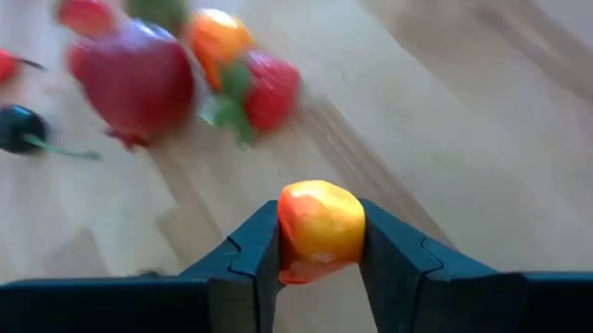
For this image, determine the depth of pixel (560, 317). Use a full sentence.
Pixel (560, 317) has a depth from the camera of 37 mm.
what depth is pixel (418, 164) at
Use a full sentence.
The depth of pixel (418, 164) is 129 mm.
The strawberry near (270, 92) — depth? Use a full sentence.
The depth of the strawberry near (270, 92) is 122 mm.
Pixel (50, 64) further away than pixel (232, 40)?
yep
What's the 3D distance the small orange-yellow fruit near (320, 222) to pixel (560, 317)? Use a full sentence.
Going straight from the small orange-yellow fruit near (320, 222) to pixel (560, 317) covers 55 mm.
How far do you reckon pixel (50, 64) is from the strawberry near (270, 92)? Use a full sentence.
The 3D distance between pixel (50, 64) and the strawberry near (270, 92) comes to 151 mm.
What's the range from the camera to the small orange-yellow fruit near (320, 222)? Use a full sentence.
The range from the camera to the small orange-yellow fruit near (320, 222) is 86 mm.
